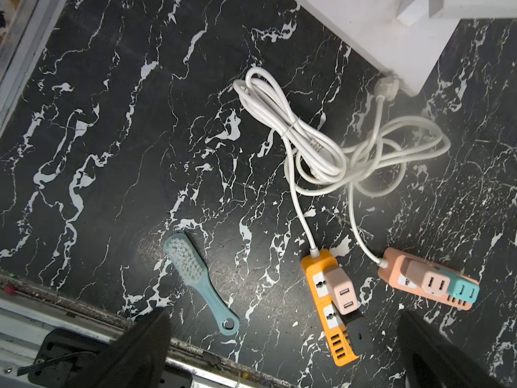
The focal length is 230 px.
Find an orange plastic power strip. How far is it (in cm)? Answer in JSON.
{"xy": [313, 266], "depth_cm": 33.2}
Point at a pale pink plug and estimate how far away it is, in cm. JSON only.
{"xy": [339, 284], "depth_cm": 29.2}
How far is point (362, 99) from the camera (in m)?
0.352
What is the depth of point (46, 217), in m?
0.300
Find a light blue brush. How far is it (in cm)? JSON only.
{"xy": [179, 249], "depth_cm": 31.8}
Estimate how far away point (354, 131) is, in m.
0.354
